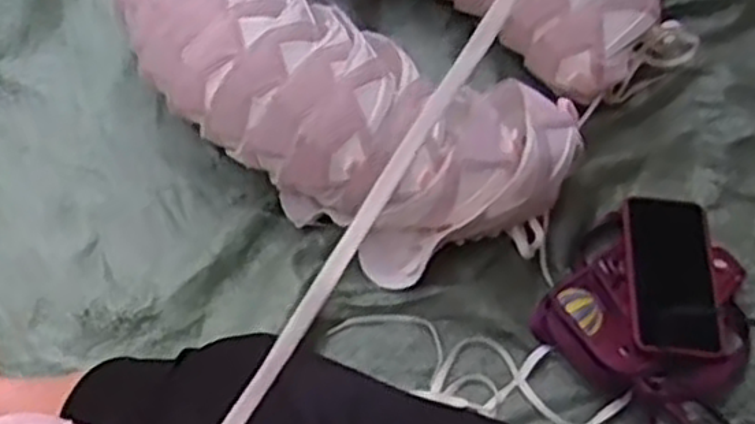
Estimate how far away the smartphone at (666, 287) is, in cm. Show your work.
Opposite edges: (664, 199), (680, 355)
Actual size across the line of sight ≈ 14.8 cm
Apparent size = sqrt((680 - 664)^2 + (355 - 199)^2) = 157 px
Focal length ≈ 920 px
Distance from the camera = focal length * actual size / apparent size = 920 * 14.8 / 157 = 86.7 cm
